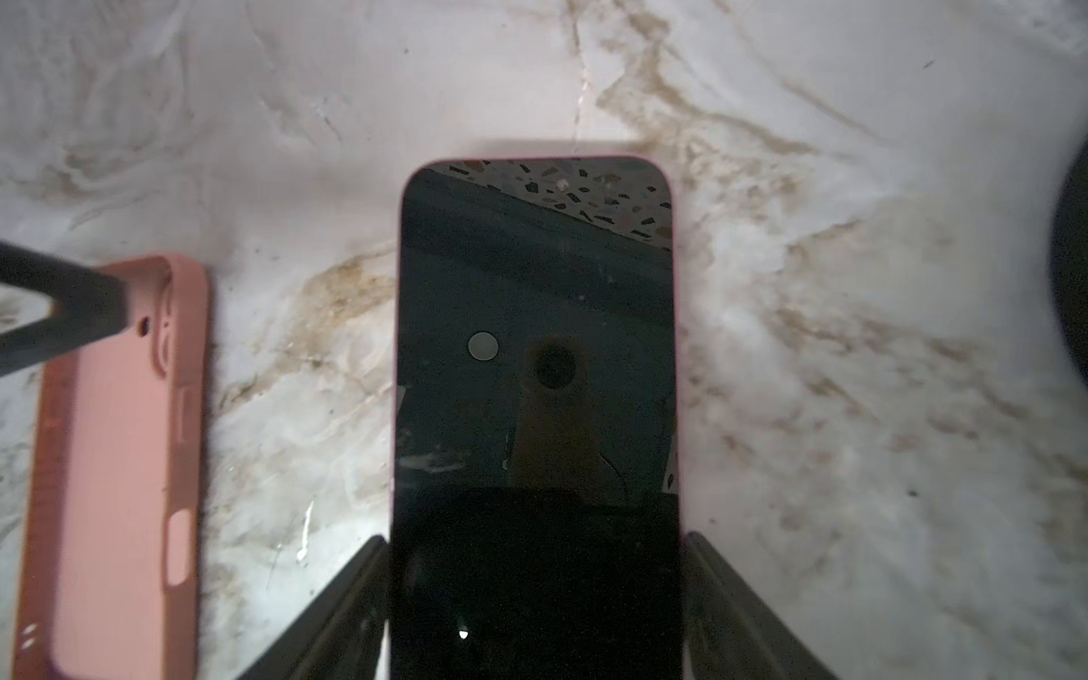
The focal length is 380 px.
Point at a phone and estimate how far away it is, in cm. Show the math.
Pixel: (538, 586)
Edge pixels: (395, 419), (674, 417)
Size in the image = √((674 − 395)² + (419 − 417)²) = 279 px
Physical size ≈ 6.8 cm
Depth = focal length × physical size ÷ size in the image = 380 × 6.8 ÷ 279 = 9.3 cm
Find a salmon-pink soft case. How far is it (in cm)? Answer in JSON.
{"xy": [107, 596], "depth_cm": 14.2}
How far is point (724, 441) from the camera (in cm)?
9.8
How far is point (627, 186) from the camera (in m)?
0.10
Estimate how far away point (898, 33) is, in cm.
10.0
